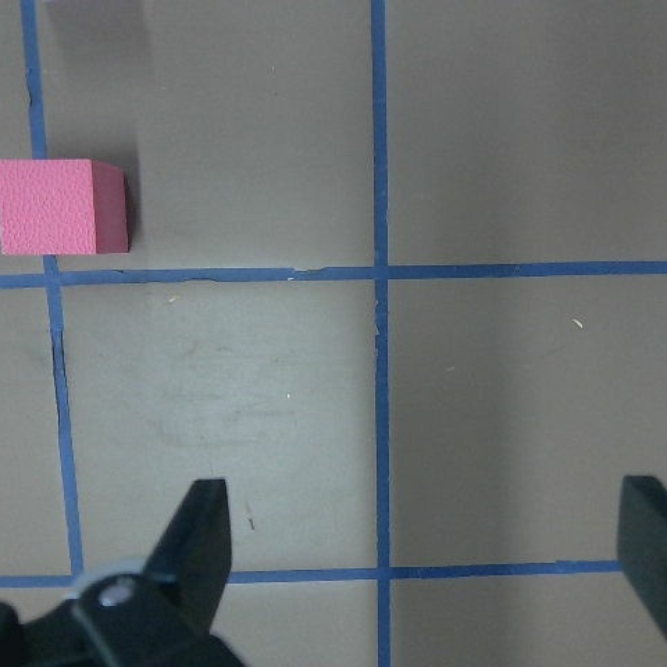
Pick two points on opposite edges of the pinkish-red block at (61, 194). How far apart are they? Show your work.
Actual span ≈ 5.9 cm
Edge pixels: (61, 159), (61, 254)
Span in the image = 254 − 159 = 95 px
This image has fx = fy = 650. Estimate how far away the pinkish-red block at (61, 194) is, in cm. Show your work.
Depth = focal length × actual span ÷ span in the image = 650 × 5.9 ÷ 95 = 40.4 cm
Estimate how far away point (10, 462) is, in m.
0.49
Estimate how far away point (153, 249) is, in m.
0.47
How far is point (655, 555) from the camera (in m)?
0.12
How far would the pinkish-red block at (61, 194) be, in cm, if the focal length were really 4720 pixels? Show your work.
Depth = focal length × actual span ÷ span in the image = 4720 × 5.9 ÷ 95 = 293.1 cm
